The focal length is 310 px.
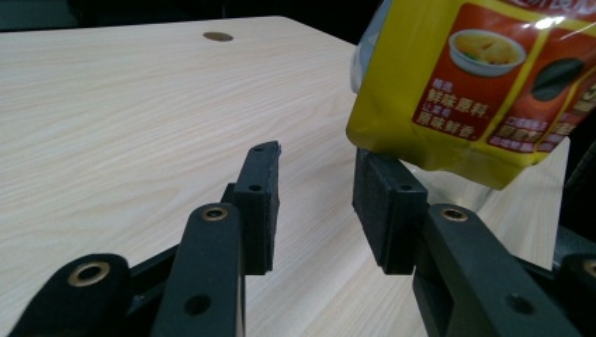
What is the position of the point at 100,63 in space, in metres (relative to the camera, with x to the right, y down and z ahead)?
(-0.234, -0.125, 0.359)

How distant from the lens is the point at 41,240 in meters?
0.18

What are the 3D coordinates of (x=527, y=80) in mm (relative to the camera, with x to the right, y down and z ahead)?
(67, -26, 89)

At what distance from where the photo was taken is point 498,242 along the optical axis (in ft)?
0.21

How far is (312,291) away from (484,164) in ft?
0.40

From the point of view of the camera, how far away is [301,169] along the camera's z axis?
0.27 meters

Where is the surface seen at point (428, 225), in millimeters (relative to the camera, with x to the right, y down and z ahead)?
(32, 14, 74)

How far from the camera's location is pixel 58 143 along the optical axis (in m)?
0.24

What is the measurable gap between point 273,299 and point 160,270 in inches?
4.69

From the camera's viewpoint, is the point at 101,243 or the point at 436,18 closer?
the point at 436,18

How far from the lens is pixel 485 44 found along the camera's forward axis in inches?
3.45

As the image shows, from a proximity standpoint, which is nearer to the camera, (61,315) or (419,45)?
(61,315)

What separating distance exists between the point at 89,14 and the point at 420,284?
1363 millimetres

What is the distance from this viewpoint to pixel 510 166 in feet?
0.32

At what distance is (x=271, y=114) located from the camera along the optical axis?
1.112 ft

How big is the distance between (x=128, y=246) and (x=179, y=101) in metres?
0.18

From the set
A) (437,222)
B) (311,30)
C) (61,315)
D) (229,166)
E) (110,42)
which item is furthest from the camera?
(311,30)

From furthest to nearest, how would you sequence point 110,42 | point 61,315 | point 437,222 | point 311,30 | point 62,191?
point 311,30 → point 110,42 → point 62,191 → point 437,222 → point 61,315

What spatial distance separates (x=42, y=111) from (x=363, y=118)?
0.30m

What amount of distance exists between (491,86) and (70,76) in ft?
1.27

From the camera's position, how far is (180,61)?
406mm

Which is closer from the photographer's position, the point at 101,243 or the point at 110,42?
the point at 101,243

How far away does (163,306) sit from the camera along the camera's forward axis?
4.9cm
